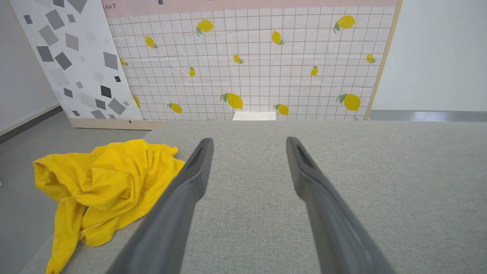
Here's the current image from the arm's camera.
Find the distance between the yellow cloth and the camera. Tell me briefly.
Approximately 21.5 cm.
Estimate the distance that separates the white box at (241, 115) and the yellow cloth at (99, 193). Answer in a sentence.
I'd say 79.3 cm.
